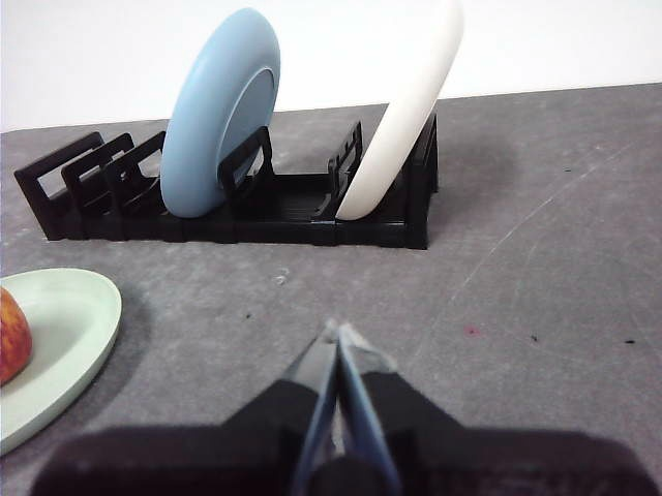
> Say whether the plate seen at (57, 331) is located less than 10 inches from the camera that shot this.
nope
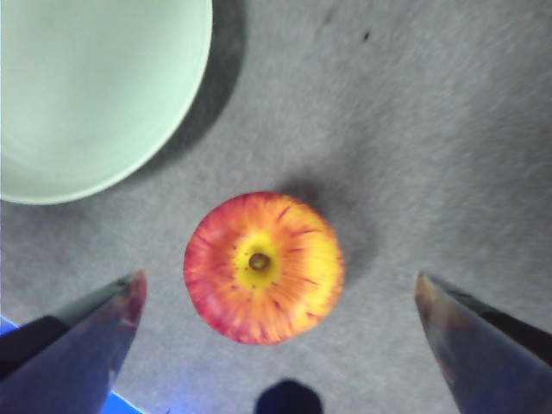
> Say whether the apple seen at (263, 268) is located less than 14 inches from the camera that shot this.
yep
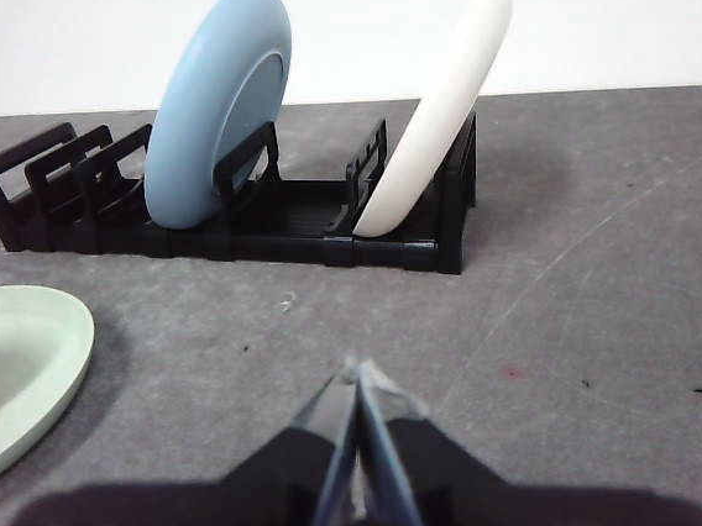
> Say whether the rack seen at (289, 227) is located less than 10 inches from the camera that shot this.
nope
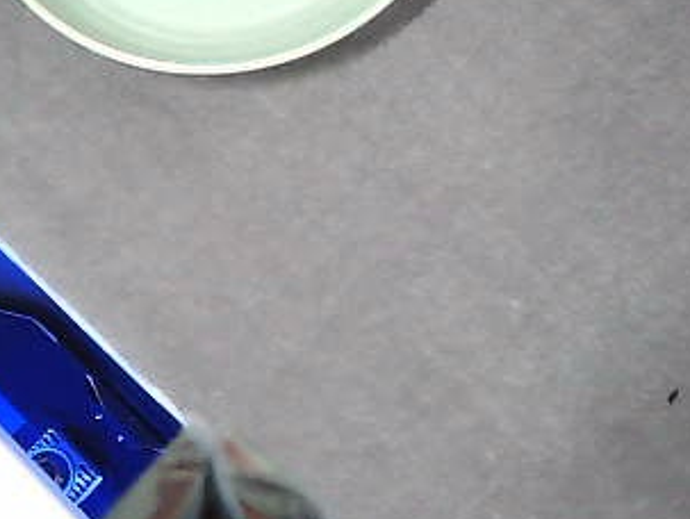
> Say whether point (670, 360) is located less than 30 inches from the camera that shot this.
yep
